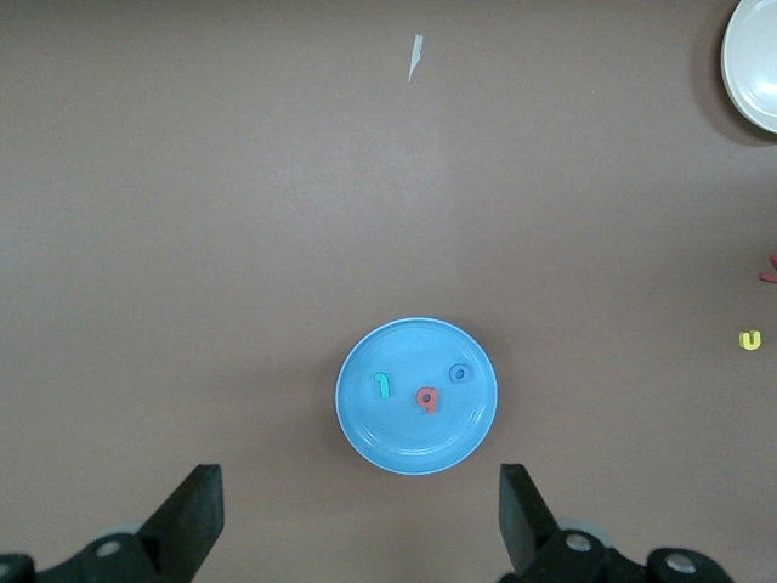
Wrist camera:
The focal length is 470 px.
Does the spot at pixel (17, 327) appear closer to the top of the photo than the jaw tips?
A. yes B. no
A. yes
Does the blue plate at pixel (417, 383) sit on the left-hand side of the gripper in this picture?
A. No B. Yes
A. No
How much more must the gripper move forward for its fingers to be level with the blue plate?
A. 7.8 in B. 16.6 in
B. 16.6 in
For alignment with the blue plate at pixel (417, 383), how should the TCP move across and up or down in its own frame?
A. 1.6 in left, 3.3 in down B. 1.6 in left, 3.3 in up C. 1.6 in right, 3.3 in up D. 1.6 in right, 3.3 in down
D. 1.6 in right, 3.3 in down
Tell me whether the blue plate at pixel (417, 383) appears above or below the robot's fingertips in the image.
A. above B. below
A. above
